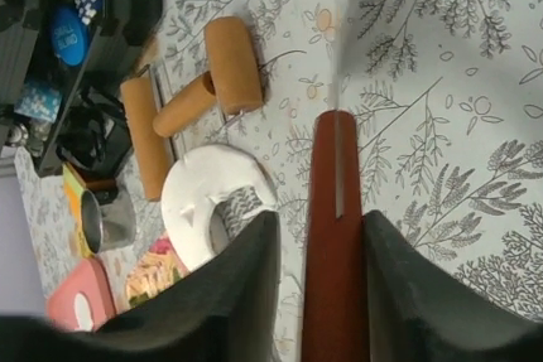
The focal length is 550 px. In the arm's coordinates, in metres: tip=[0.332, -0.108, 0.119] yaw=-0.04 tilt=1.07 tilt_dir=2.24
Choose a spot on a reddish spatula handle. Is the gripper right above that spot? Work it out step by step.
Reddish spatula handle: at (326, 331)
Spot straight below the gripper: (321, 220)
Offset right in the picture ≈ 0.022 m
Offset up in the picture ≈ -0.018 m
Picture right, in the arm's axes = (cos(yaw), sin(yaw)) = (cos(-0.04), sin(-0.04)) = (0.999, -0.040)
Picture up, in the arm's axes = (-sin(yaw), cos(yaw)) = (0.040, 0.999)
Move = offset right · picture right + offset up · picture up = 0.022 · (0.999, -0.040) + (-0.018) · (0.040, 0.999) = (0.021, -0.019) m
Goal = tip + move = (0.332, -0.108) + (0.021, -0.019) = (0.353, -0.127) m
Distance to move = √(0.021² + (-0.019)²) = 0.028 m
Lined up (within 0.02 m)? 0.028 ≥ 0.02, so no
